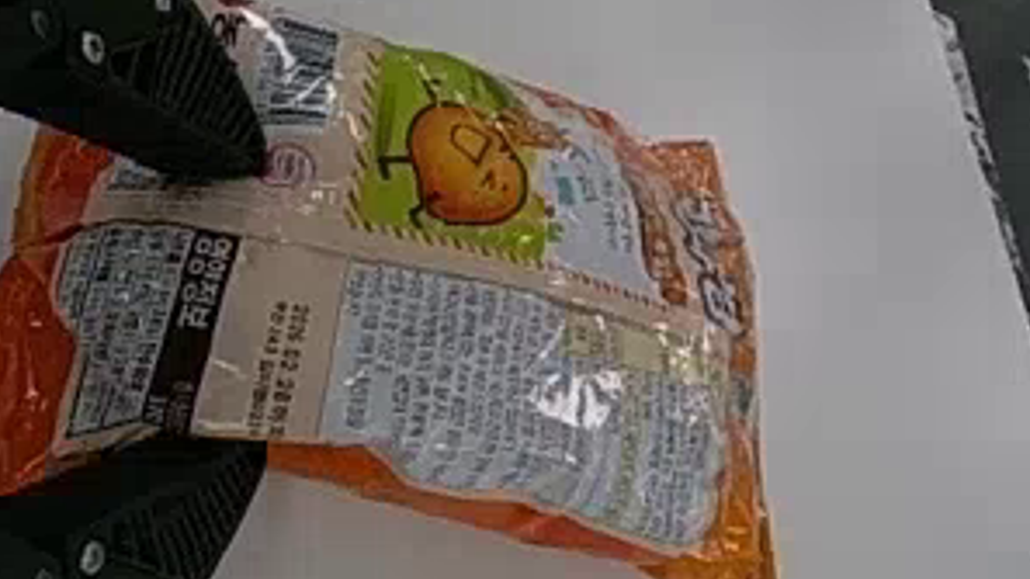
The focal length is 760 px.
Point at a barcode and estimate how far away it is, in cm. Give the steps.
Position in the image: (299, 50)
Endpoints: (262, 70), (334, 75)
Size in pixels = sqrt((334 - 262)^2 + (75 - 70)^2) = 72 px
Actual size: about 1.7 cm
Depth = focal length * actual size / size in pixels = 760 * 1.7 / 72 = 17.9 cm
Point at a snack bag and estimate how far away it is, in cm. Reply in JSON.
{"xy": [445, 310], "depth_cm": 18.2}
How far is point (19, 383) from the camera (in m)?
0.162
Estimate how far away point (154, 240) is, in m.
0.167
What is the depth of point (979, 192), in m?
0.439
